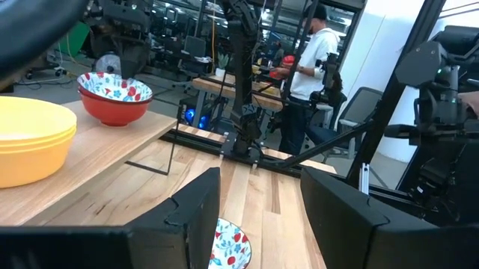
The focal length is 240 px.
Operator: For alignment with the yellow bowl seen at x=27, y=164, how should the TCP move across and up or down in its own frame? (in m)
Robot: left: 0.212 m / down: 0.046 m
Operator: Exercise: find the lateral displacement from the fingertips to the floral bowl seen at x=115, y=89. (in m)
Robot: left: 0.247 m
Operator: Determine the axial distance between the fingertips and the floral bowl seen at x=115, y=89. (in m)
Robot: around 0.359 m
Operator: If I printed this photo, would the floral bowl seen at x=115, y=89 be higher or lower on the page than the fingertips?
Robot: higher
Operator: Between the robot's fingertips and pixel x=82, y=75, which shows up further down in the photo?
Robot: the robot's fingertips
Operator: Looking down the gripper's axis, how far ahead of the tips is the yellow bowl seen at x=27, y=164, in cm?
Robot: around 10.6 cm
